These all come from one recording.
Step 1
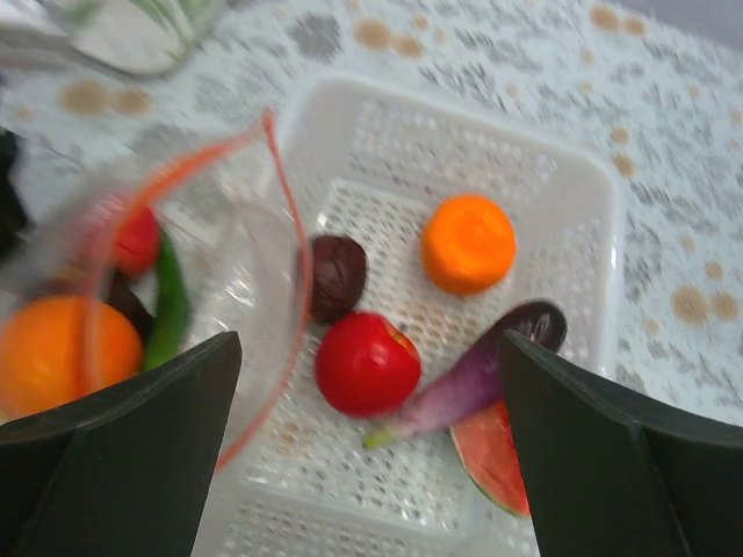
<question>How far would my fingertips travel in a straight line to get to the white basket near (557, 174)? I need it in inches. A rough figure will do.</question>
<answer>11 inches</answer>
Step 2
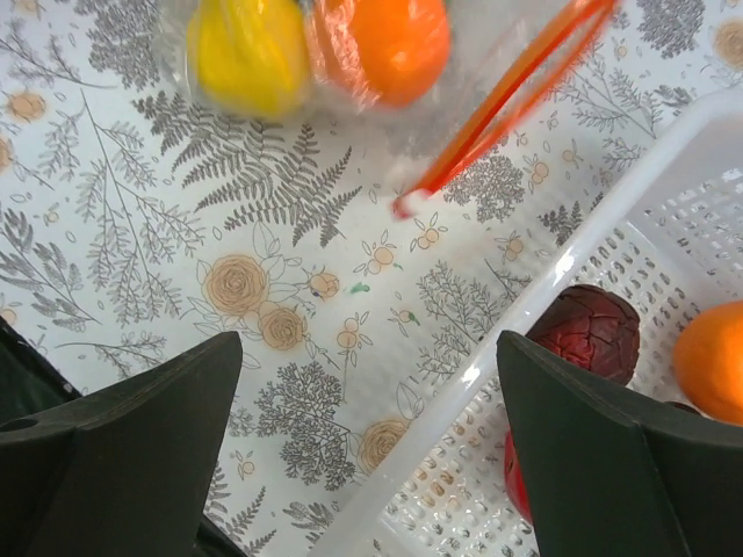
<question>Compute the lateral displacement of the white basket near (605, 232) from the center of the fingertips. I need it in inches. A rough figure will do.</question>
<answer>Right by 4 inches</answer>
